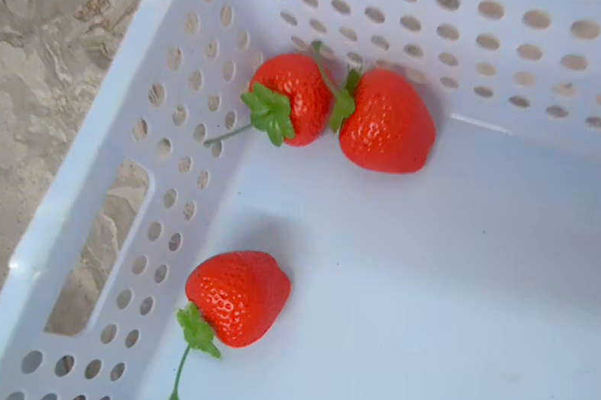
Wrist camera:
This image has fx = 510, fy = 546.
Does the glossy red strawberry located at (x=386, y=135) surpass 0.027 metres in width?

Yep

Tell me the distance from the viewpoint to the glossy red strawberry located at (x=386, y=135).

Roughly 0.214 metres from the viewpoint.

